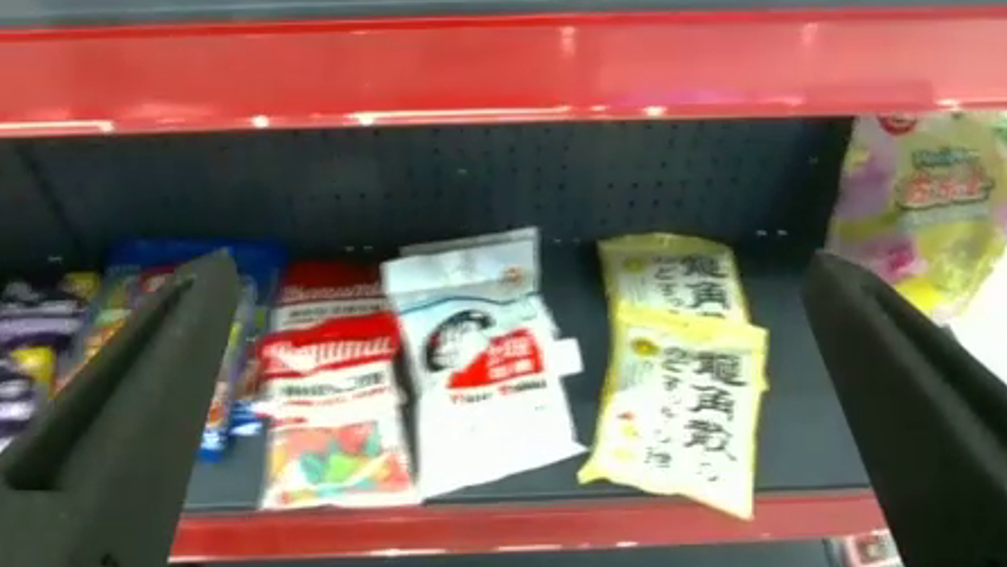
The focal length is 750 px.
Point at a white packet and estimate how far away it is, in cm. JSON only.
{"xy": [495, 423], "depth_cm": 61.6}
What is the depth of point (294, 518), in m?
0.595
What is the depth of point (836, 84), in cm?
29.9
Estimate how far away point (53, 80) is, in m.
0.292
